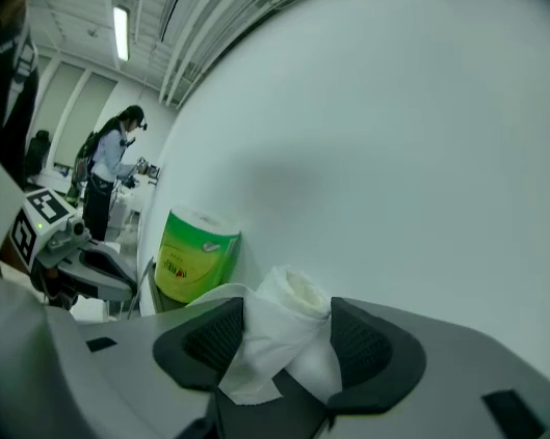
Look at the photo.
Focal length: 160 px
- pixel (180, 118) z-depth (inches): 66.8
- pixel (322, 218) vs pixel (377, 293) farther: pixel (322, 218)
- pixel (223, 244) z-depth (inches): 7.1
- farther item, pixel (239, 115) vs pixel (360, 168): pixel (239, 115)
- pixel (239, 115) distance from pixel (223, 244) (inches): 12.3
